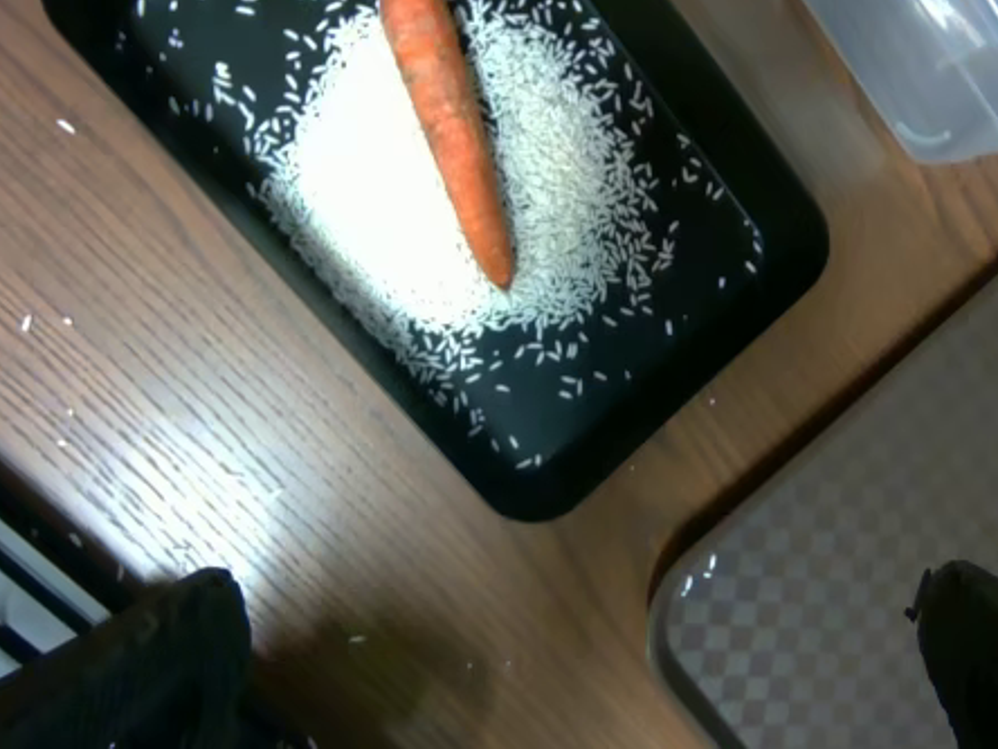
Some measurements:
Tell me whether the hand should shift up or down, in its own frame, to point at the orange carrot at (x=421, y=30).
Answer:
Up
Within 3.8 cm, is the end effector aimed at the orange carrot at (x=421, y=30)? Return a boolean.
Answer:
False
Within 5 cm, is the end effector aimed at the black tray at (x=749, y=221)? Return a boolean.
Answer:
False
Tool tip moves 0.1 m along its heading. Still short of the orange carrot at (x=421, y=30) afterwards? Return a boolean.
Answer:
True
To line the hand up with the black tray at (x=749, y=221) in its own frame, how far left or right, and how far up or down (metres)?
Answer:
Right 0.080 m, down 0.027 m
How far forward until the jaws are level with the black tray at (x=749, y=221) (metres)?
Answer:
0.264 m
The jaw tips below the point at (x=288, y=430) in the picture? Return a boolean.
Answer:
True
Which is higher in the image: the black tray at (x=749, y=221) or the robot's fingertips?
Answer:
The black tray at (x=749, y=221)
